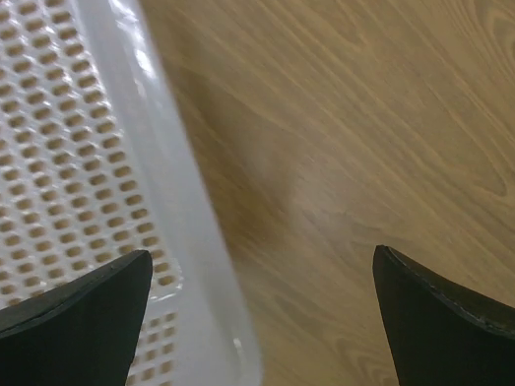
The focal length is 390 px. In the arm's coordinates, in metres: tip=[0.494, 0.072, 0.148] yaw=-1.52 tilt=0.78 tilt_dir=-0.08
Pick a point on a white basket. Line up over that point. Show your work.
White basket: pixel (79, 173)
Where the gripper would land: (246, 219)
Error right in the image ≈ -0.105 m
Error up in the image ≈ 0.032 m
Image right, in the arm's axes = (cos(yaw), sin(yaw)) = (cos(-1.52), sin(-1.52)) = (0.051, -0.999)
Image up, in the arm's axes = (-sin(yaw), cos(yaw)) = (0.999, 0.051)
Move = error right × image right + error up × image up = -0.105 × (0.051, -0.999) + 0.032 × (0.999, 0.051) = (0.027, 0.107) m
New position = tip + move = (0.494, 0.072) + (0.027, 0.107) = (0.521, 0.179) m
Distance to move = √(0.027² + 0.107²) = 0.110 m
Lined up before moving (within 0.02 m)? 0.110 ≥ 0.02, so no
